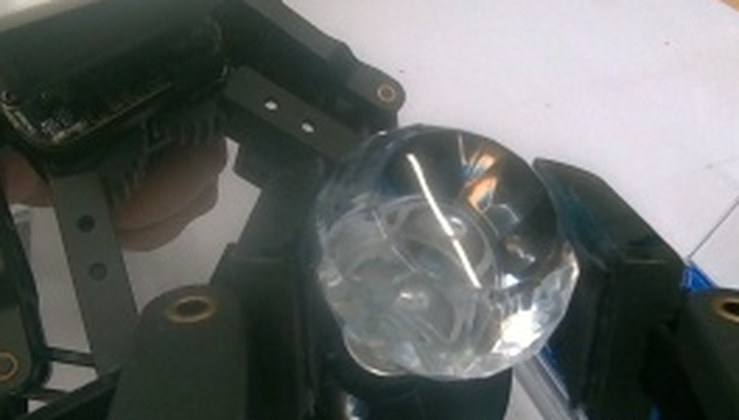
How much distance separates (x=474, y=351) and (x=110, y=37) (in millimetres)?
91

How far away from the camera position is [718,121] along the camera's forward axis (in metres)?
0.35

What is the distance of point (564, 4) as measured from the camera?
0.46 metres

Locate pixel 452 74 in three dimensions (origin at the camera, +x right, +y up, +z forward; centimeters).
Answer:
(5.4, 8.8, 39.1)

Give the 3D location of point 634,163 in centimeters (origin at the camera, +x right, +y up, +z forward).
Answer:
(14.5, 2.5, 33.0)

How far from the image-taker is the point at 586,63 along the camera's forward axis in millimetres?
400

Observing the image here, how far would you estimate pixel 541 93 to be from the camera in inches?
14.79

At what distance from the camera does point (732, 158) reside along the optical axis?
0.33 meters

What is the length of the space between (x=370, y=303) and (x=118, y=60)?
0.08 meters

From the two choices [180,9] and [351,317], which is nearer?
[351,317]

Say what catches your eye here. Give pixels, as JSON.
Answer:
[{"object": "clear faceted knob", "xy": [440, 247]}]

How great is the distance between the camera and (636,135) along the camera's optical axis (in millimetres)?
346

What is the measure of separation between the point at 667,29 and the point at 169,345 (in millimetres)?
459

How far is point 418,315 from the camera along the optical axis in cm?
7.8

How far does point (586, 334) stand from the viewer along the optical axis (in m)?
0.08

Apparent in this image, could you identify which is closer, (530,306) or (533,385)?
(530,306)

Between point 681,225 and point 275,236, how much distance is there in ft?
0.90

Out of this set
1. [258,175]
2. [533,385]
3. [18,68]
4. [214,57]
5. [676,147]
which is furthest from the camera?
[676,147]
